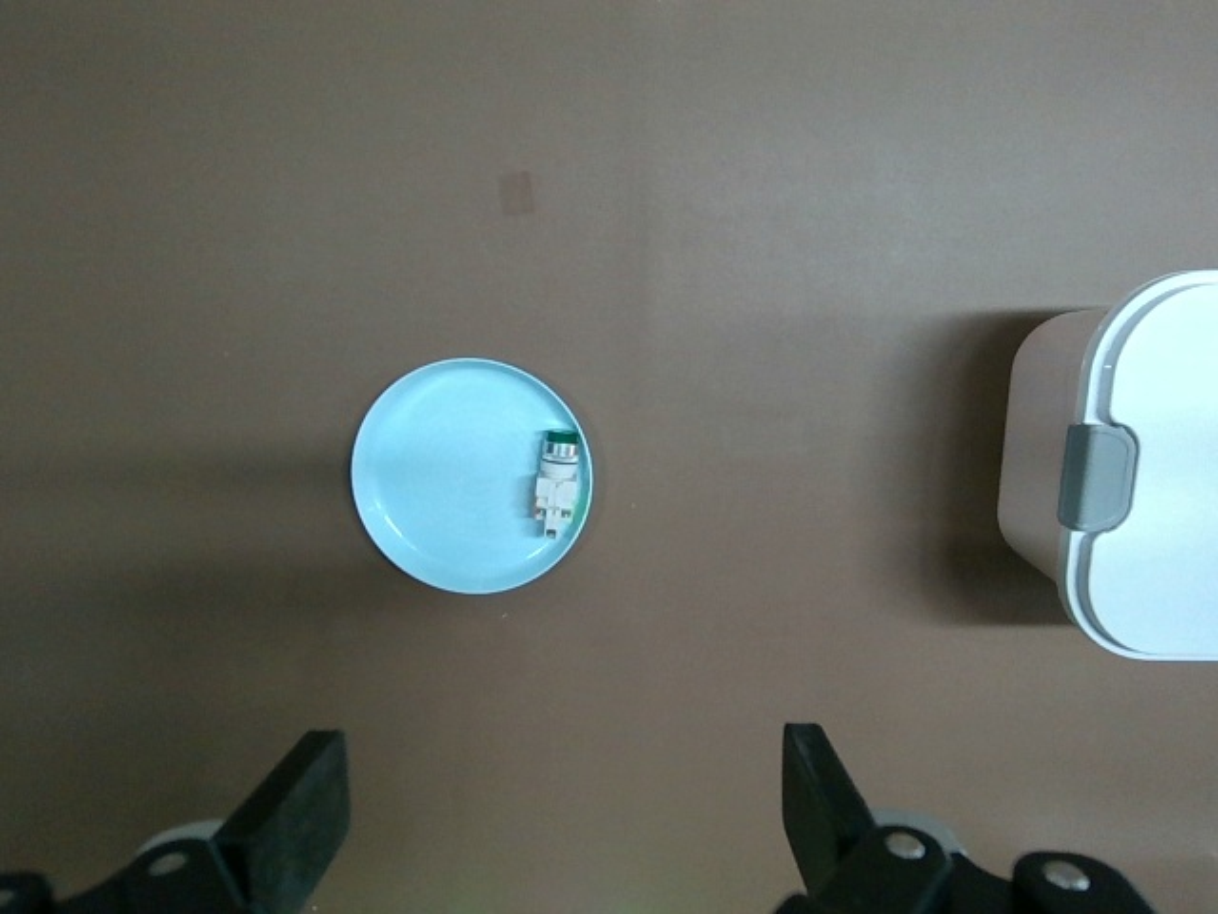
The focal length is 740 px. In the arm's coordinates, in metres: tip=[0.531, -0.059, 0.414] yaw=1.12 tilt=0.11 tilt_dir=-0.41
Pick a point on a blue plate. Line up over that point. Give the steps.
Blue plate: pixel (446, 456)
Going straight down, the gripper lands at: (599, 436)
Offset right in the image ~ -0.120 m
Offset up in the image ~ -0.013 m
Image right, in the arm's axes = (cos(yaw), sin(yaw)) = (cos(1.12), sin(1.12)) = (0.436, 0.900)
Image up, in the arm's axes = (-sin(yaw), cos(yaw)) = (-0.900, 0.436)
Move = offset right * image right + offset up * image up = -0.120 * (0.436, 0.900) + (-0.013) * (-0.900, 0.436) = (-0.041, -0.114) m
New position = tip + move = (0.531, -0.059) + (-0.041, -0.114) = (0.490, -0.173) m
Length of the move = sqrt((-0.041)**2 + (-0.114)**2) = 0.121 m
Lined up before the move (within 0.02 m)? 0.121 >= 0.02, so no
